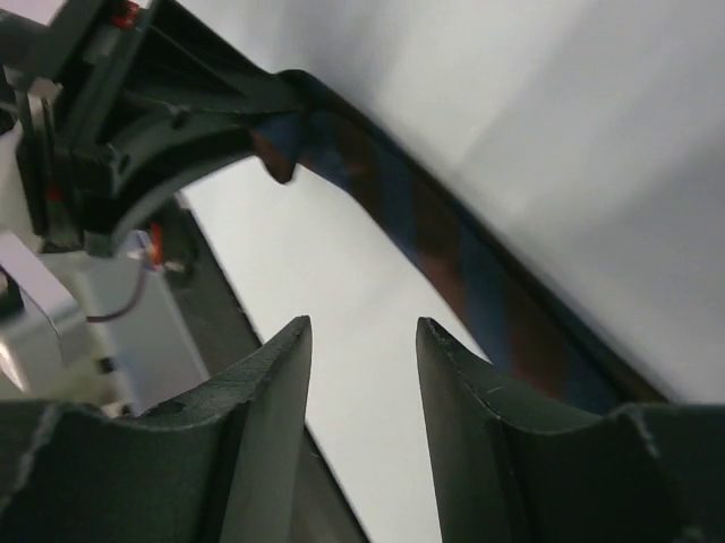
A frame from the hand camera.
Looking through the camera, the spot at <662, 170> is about 0.136 metres away.
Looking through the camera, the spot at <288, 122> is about 0.213 metres away.
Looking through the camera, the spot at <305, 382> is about 0.133 metres away.
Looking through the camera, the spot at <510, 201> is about 0.177 metres away.
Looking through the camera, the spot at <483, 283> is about 0.184 metres away.
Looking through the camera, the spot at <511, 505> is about 0.061 metres away.
